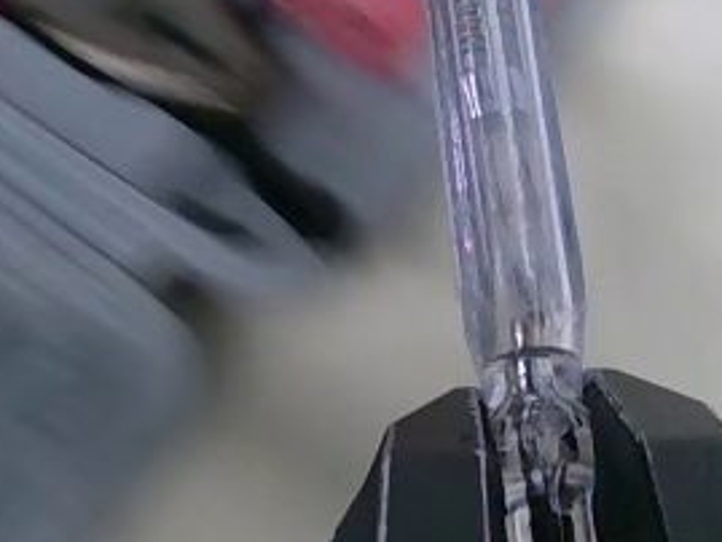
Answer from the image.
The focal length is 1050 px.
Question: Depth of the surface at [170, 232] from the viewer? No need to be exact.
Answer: 0.17 m

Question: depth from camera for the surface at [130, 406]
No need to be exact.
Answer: 0.16 m

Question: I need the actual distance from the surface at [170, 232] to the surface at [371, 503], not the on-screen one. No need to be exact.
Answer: 0.11 m

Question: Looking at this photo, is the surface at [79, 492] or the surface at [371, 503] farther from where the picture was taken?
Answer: the surface at [79, 492]

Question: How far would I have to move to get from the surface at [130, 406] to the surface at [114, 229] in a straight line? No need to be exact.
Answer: 0.03 m

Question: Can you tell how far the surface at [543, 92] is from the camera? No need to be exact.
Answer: 0.11 m

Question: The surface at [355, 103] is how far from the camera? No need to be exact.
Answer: 0.19 m

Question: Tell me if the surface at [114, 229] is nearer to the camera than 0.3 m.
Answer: yep

